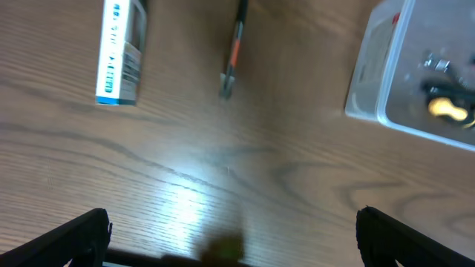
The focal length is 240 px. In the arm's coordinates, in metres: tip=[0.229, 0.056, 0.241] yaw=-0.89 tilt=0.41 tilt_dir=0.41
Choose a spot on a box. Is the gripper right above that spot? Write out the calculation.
Box: pixel (124, 19)
Where the gripper would land: (218, 147)
Offset right in the picture: about -0.100 m
Offset up in the picture: about 0.143 m
Picture right, in the arm's axes = (cos(yaw), sin(yaw)) = (cos(-0.89), sin(-0.89)) = (0.629, -0.777)
Picture up, in the arm's axes = (-sin(yaw), cos(yaw)) = (0.777, 0.629)
Move = offset right * picture right + offset up * picture up = -0.100 * (0.629, -0.777) + 0.143 * (0.777, 0.629) = (0.048, 0.168) m
Target = tip + move = (0.229, 0.056) + (0.048, 0.168) = (0.277, 0.224) m
Distance to move = sqrt(0.048^2 + 0.168^2) = 0.175 m
Lined up (within 0.02 m)? 0.175 >= 0.02, so no
